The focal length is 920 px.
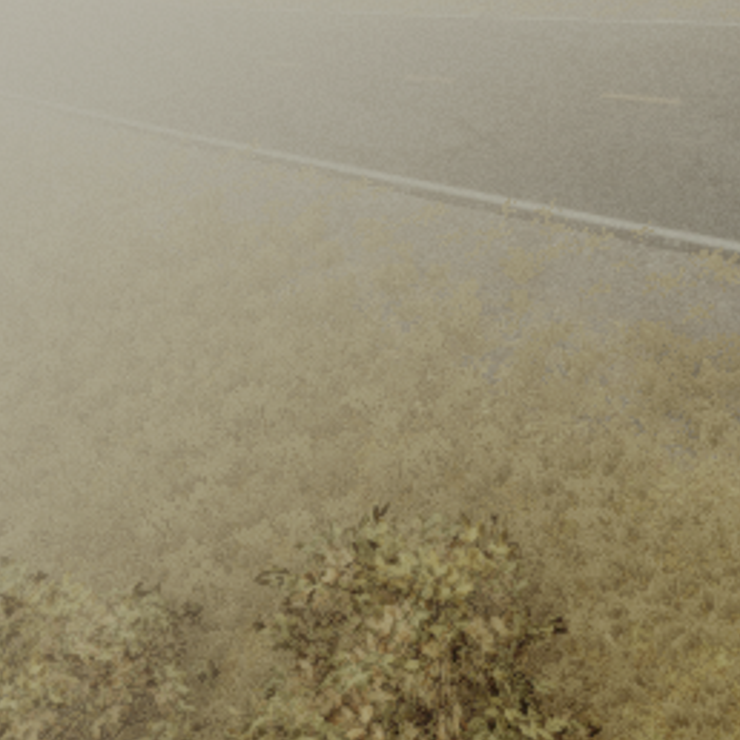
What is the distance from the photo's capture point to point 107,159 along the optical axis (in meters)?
24.2

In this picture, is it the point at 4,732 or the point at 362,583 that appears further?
the point at 4,732

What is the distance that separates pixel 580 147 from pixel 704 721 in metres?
10.6

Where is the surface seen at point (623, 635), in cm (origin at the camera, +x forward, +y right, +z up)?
(950, 259, -261)

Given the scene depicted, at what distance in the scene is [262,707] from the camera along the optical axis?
7.88 m

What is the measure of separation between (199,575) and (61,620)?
208 centimetres

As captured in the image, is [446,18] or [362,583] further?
[446,18]

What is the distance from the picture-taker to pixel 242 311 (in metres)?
15.8

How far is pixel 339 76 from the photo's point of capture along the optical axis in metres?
22.8

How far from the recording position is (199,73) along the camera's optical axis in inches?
1053

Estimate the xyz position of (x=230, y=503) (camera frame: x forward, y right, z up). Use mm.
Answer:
(12366, -1724, -1615)

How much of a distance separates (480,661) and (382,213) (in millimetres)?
10987

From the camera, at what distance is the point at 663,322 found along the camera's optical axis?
38.9ft

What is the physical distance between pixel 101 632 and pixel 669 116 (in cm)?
1246

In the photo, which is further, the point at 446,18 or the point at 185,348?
the point at 446,18

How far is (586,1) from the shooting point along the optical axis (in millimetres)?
22167

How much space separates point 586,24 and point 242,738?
17935mm

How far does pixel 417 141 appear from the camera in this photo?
61.0 ft

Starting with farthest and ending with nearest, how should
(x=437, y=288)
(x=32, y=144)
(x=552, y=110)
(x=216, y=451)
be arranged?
(x=32, y=144) → (x=552, y=110) → (x=437, y=288) → (x=216, y=451)

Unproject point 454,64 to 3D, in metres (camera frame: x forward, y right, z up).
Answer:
(21.00, 2.03, 7.33)

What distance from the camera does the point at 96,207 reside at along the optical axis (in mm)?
21818

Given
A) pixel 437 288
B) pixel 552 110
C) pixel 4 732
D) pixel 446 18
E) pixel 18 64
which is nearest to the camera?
pixel 4 732

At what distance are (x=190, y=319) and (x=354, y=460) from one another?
17.0ft
